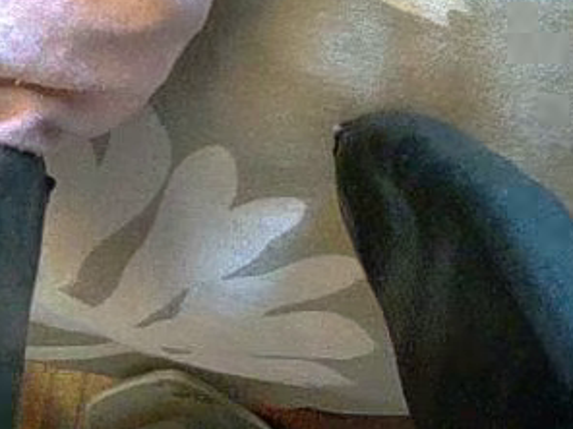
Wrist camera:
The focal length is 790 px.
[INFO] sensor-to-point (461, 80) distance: 10 centimeters
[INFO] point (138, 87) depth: 9 centimeters
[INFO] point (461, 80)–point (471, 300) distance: 4 centimeters
